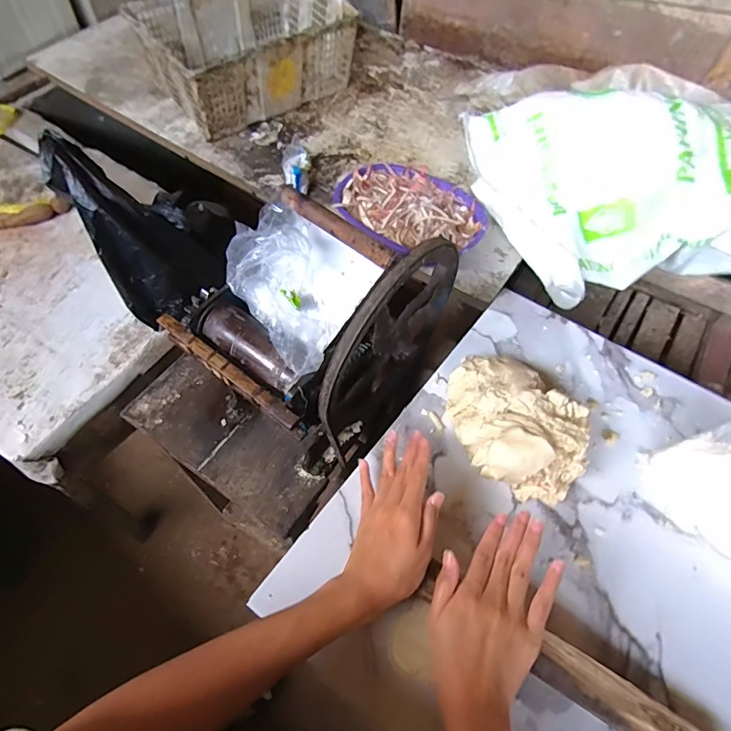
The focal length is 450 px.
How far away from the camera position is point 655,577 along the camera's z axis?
1.380 ft

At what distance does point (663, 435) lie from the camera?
0.504m

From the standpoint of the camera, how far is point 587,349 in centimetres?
56.9

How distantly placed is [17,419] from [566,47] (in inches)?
59.99

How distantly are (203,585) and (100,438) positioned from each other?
609 millimetres

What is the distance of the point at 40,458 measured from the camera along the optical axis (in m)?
0.705

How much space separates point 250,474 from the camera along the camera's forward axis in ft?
2.246

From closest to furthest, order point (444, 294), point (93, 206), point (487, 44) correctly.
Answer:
point (444, 294)
point (93, 206)
point (487, 44)

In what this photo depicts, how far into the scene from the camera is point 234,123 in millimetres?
1123

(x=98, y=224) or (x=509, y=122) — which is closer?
(x=98, y=224)

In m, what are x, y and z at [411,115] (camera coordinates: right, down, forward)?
(0.113, -0.632, 1.222)

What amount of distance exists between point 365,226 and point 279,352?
48.3 centimetres

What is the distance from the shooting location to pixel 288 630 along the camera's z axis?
1.014 feet

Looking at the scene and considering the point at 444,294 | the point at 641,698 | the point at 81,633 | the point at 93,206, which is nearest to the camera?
the point at 641,698

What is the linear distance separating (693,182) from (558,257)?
237mm

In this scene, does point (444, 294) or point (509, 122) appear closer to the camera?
point (444, 294)

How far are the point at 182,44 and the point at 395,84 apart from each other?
0.559 meters

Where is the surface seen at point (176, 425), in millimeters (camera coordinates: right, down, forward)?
(-318, 103, 723)

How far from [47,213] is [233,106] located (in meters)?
0.488

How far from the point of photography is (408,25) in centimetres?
141.5

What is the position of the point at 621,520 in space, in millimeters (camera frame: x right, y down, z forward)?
(254, 158, 449)

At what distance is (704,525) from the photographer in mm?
446

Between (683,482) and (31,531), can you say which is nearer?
(683,482)
